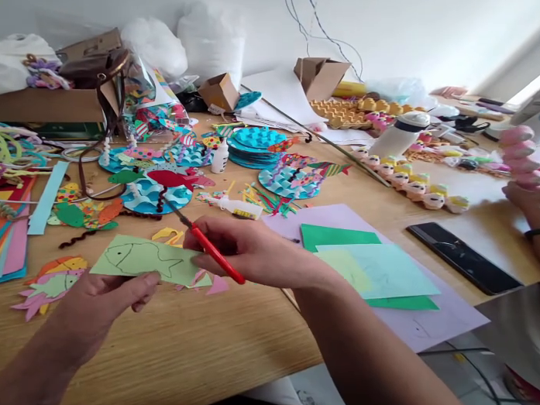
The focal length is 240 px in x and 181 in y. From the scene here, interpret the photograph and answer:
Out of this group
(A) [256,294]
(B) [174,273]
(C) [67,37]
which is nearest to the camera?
(B) [174,273]

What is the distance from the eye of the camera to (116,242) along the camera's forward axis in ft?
0.591

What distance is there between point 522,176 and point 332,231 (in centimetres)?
55.0

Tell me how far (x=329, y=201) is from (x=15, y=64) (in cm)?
71.4

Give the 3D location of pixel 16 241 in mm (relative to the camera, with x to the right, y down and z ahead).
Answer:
(-382, 82, 302)

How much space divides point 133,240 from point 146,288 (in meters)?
0.053

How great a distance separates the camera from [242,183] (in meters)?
0.553

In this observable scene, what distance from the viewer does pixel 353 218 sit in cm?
54.4

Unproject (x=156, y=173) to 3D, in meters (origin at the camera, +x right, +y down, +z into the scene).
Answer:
(-0.185, -0.062, 0.366)

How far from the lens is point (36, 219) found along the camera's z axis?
0.330 metres

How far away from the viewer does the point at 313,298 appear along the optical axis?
227 millimetres

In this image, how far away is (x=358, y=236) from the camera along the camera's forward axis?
0.506 metres

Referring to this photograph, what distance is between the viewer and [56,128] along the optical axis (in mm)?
463

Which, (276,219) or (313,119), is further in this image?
(313,119)

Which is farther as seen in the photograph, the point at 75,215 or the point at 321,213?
the point at 321,213

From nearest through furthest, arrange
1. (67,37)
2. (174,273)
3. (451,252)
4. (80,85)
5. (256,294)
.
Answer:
1. (174,273)
2. (256,294)
3. (80,85)
4. (451,252)
5. (67,37)

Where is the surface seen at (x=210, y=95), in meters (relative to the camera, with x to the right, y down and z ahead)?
(-0.202, -0.490, 0.772)

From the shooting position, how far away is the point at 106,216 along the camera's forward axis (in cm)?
37.9

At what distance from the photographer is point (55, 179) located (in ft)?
1.298

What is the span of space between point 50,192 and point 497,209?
103.2 centimetres

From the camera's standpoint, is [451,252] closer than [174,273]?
No

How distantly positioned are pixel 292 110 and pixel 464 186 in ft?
2.014

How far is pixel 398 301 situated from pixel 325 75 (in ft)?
3.650
